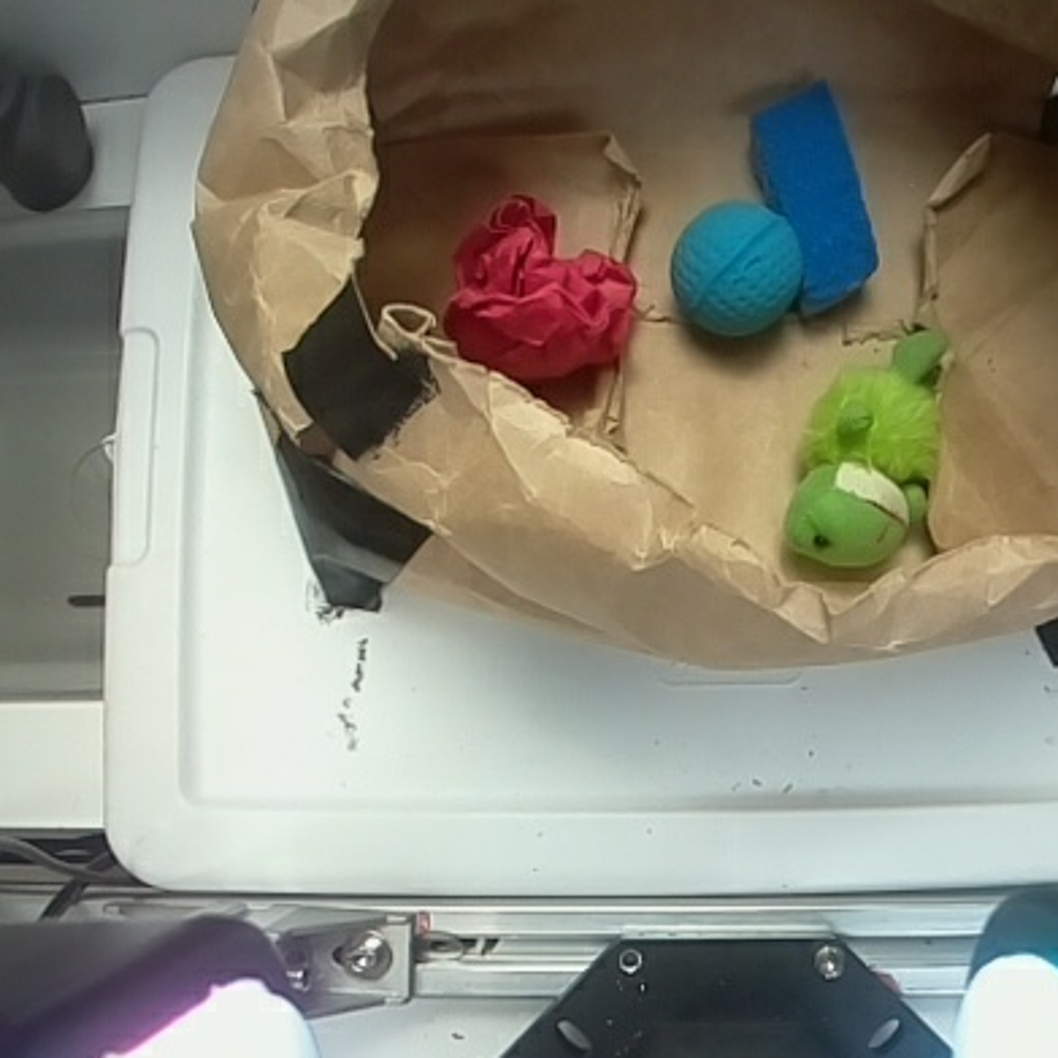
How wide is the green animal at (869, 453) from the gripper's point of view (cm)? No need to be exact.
Approx. 4 cm
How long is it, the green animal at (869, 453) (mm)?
Approx. 59 mm
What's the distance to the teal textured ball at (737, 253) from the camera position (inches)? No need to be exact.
Approx. 10 in
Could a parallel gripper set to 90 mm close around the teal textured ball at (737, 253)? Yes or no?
Yes
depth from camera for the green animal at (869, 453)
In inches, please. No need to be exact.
Approx. 10 in
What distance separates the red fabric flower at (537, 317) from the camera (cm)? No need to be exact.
Approx. 24 cm
